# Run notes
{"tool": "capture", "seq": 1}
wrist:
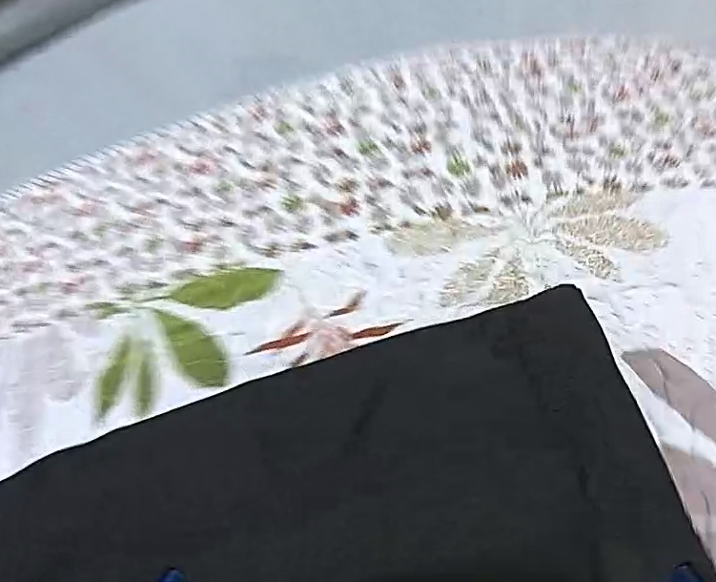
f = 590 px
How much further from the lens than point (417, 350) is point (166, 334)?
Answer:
about 4.5cm
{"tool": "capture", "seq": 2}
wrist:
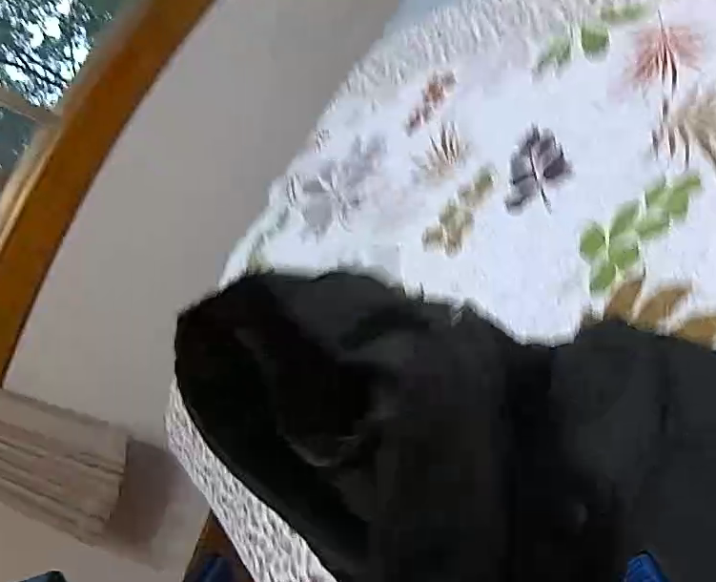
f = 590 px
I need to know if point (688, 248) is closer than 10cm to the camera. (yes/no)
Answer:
no
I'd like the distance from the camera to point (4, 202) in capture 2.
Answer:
about 126.9cm
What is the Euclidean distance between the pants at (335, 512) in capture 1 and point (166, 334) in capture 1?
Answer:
about 15.2cm
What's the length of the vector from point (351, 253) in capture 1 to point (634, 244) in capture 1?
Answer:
about 15.8cm
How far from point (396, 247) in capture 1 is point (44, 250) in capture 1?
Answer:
about 28.0cm
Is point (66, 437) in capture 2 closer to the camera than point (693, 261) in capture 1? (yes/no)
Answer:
no
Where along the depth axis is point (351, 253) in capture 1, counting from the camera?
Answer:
about 33.1cm
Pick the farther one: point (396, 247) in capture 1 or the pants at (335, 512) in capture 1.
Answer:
point (396, 247) in capture 1
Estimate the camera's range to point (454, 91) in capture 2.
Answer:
about 64.1cm
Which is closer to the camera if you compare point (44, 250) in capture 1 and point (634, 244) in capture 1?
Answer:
point (634, 244) in capture 1
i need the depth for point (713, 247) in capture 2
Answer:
about 27.1cm
